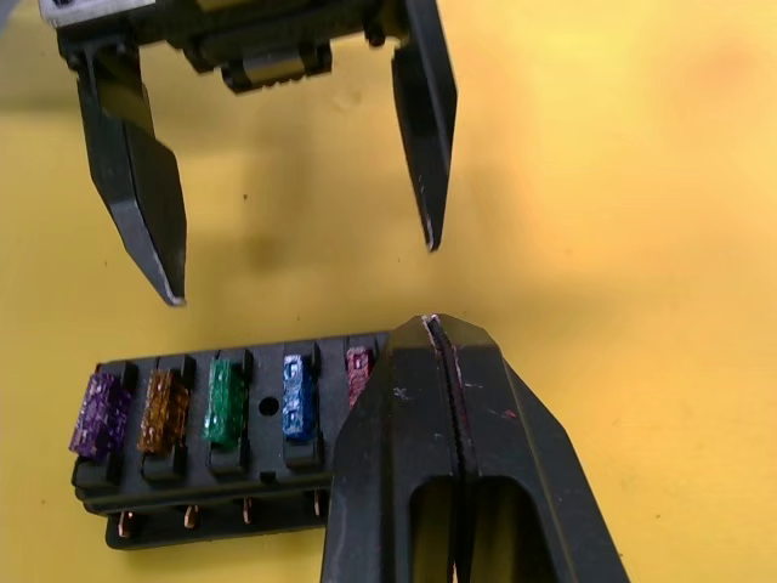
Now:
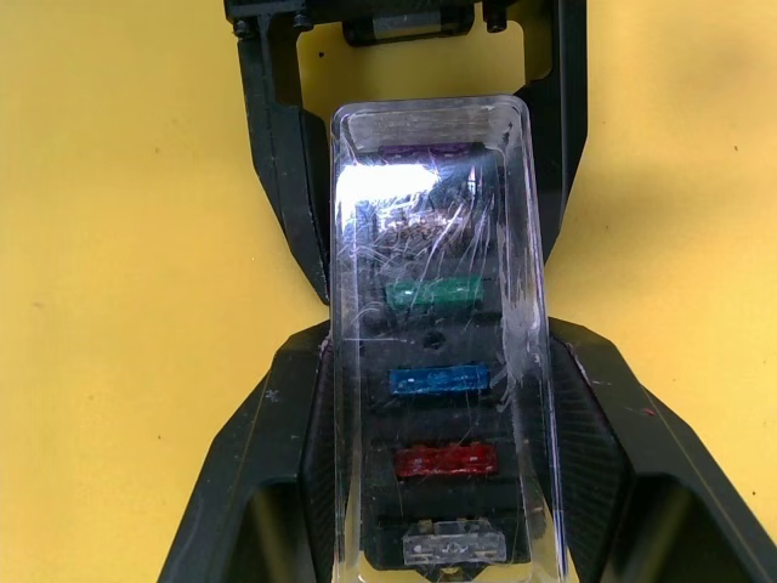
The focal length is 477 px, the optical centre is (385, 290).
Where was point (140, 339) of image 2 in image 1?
[44, 422]
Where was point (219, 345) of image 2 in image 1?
hidden
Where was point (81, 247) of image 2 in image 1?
[20, 343]
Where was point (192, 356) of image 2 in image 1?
hidden
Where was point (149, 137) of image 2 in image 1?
[100, 259]
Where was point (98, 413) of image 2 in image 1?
out of view
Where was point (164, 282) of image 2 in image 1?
[80, 371]
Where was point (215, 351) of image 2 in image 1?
hidden
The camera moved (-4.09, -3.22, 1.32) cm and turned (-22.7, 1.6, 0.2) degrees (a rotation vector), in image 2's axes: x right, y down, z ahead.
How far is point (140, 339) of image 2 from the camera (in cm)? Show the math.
Same point in image 1: (44, 422)
Lens distortion: small
Without the rotation = (44, 422) rotated by (22.7, -1.6, -0.2) degrees = (34, 231)
Shift in y = 231 - 339 = -108 px
Pixels from centre = 231 - 290 = -59 px
Depth = (focal length * move down - pixels from centre * move ahead) / shift = (477 * (-3.22) - (-59) * 1.32) / (-108) = (-1535.94 - (-77.88)) / (-108) = -1458.06 / (-108) = 13.5 cm
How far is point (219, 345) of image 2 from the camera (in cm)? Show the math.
Same point in image 1: hidden, so can't triangulate
Depth ≈ 13.5 cm
